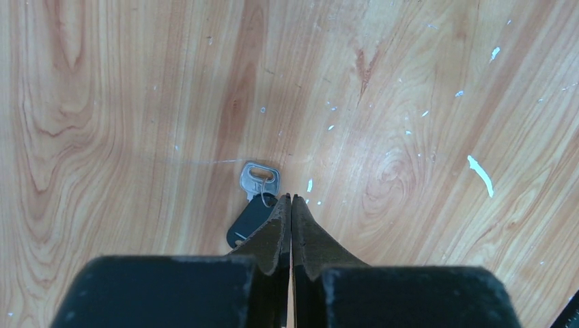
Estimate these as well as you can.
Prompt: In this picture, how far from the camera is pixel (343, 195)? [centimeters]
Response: 18.6

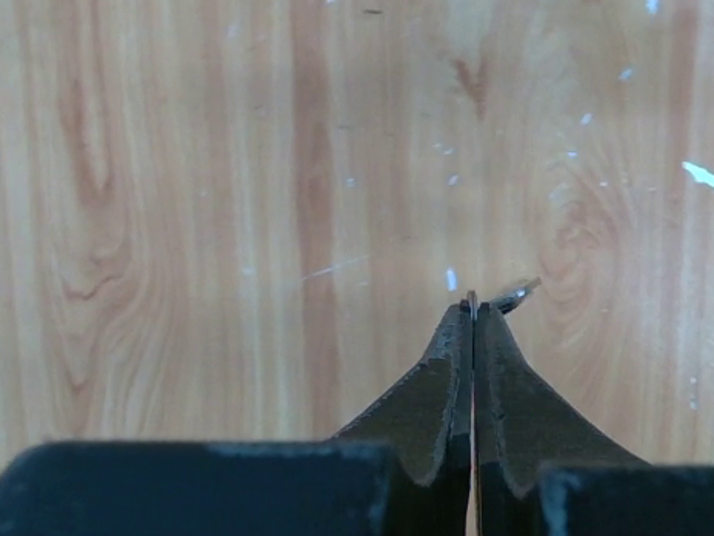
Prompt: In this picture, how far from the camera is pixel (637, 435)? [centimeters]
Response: 24.5

